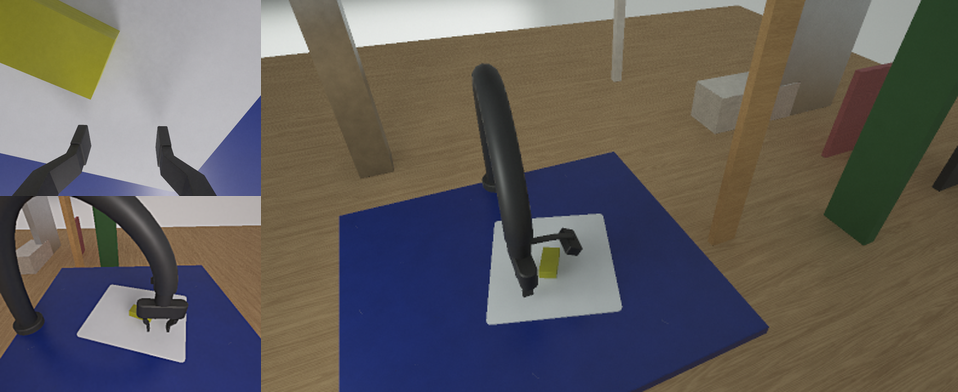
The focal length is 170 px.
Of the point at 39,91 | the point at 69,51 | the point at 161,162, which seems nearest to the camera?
the point at 69,51

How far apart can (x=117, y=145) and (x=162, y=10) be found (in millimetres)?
119

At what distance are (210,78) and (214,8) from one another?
4.5 centimetres

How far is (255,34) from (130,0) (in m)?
0.077

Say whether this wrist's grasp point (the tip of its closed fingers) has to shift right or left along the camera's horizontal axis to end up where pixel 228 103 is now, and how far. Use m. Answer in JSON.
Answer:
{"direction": "right", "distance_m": 0.080}

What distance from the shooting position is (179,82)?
0.124 metres

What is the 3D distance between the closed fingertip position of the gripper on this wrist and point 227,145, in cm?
9.8

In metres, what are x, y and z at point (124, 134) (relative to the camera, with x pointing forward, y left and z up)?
(0.155, 0.005, -0.033)

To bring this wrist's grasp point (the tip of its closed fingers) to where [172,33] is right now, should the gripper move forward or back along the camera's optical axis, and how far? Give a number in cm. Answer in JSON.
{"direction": "back", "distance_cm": 3.1}

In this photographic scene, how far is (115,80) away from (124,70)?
0.034 feet

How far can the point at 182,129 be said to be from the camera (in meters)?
0.147

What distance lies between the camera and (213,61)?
0.114 metres

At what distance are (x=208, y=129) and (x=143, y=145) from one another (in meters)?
0.059

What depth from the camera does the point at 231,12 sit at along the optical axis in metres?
0.098

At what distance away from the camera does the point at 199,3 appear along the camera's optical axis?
0.316 feet

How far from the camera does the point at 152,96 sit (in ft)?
0.432

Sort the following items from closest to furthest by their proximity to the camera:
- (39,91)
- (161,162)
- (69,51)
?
(69,51) → (161,162) → (39,91)

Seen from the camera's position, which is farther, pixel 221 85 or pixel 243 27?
pixel 221 85

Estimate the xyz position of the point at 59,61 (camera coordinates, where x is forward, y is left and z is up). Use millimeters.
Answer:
(97, 40, 20)

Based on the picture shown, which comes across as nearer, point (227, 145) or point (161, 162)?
point (161, 162)

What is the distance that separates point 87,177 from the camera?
0.200m

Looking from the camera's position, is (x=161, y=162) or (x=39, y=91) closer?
(x=161, y=162)

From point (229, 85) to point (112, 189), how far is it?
0.176 metres

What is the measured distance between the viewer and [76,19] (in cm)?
8.7

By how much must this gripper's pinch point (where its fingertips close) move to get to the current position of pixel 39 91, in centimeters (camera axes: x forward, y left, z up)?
(-0.1, 6.6, 3.5)

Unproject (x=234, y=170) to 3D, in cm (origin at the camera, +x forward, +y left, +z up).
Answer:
(17.6, -10.6, -7.4)

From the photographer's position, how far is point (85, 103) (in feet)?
0.458
